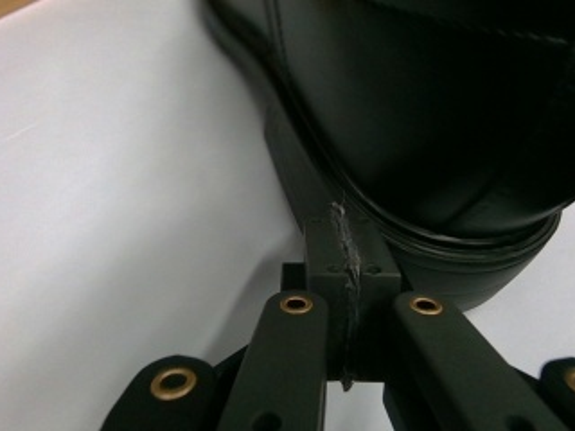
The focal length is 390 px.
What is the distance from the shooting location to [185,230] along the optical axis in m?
0.136

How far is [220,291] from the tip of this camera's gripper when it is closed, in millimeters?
43

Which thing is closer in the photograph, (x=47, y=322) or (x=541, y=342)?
(x=47, y=322)

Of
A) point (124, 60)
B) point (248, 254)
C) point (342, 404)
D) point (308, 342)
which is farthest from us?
point (124, 60)

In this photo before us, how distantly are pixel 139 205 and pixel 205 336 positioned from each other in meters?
0.053

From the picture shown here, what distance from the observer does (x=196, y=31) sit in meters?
0.195

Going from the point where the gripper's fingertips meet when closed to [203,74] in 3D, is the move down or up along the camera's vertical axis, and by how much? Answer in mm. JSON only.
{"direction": "up", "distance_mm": 71}

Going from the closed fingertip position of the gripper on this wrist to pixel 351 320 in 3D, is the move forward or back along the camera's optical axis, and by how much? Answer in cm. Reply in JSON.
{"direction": "back", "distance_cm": 3.4}

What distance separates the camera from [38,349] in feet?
0.361

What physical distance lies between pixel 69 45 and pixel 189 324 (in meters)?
0.141

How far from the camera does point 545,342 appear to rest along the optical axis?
0.143 m

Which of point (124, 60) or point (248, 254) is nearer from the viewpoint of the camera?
point (248, 254)

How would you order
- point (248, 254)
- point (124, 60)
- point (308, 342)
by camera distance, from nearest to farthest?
1. point (308, 342)
2. point (248, 254)
3. point (124, 60)

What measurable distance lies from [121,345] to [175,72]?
0.393 feet

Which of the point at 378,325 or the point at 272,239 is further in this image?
the point at 272,239

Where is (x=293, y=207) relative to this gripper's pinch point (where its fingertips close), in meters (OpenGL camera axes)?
(-0.012, 0.009, -0.033)

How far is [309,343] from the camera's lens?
2.42 inches

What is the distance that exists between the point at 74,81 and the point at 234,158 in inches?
3.02

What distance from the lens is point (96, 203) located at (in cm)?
13.7

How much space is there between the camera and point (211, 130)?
16.2cm

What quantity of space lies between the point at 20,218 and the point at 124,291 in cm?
4.5

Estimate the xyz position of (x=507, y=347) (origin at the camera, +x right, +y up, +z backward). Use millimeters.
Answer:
(81, -49, -139)

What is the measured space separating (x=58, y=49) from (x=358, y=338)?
7.07 inches

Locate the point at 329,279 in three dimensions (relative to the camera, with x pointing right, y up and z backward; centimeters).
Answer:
(0.8, -1.3, -7.7)

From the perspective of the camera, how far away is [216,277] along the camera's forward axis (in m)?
0.129

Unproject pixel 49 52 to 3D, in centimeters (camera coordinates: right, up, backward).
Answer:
(-10.4, 7.1, -17.2)

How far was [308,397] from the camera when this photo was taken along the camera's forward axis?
52 mm
